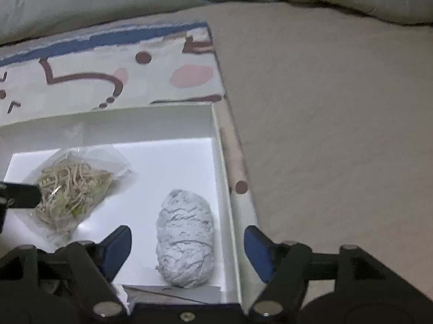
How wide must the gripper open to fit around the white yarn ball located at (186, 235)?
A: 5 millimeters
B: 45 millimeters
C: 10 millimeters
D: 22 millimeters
B
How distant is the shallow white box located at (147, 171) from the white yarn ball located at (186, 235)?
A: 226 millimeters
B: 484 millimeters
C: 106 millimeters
C
